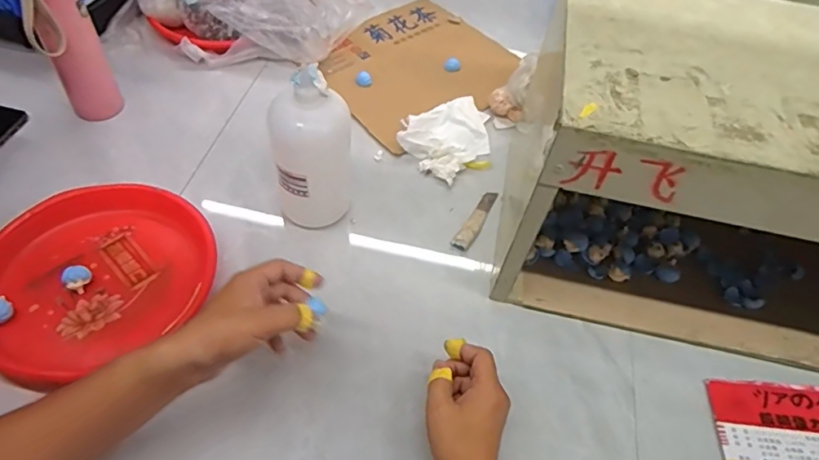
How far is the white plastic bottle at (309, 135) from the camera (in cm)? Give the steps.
Endpoints: (309, 64), (309, 228)
Actual size ~ 19.6 cm
Size in the image = 228 - 64 = 164 px
Focal length ~ 530 px
Depth = focal length * actual size / size in the image = 530 * 19.6 / 164 = 63.3 cm
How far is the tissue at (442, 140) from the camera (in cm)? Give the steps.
Endpoints: (419, 170), (488, 114)
Actual size ~ 13.3 cm
Size in the image = sqrt((488 - 419)**2 + (170 - 114)**2) = 89 px
Depth = focal length * actual size / size in the image = 530 * 13.3 / 89 = 79.2 cm
